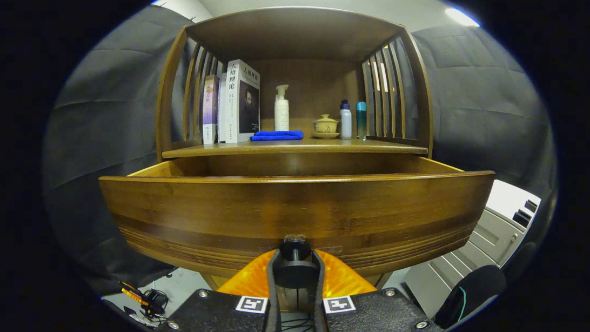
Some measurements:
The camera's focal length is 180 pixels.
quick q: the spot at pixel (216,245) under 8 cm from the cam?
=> no
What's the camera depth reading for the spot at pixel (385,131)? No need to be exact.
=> ~47 cm
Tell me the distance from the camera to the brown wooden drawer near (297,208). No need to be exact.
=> ~14 cm
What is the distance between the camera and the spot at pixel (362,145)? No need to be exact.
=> ~29 cm
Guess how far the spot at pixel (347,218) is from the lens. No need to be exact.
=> ~14 cm
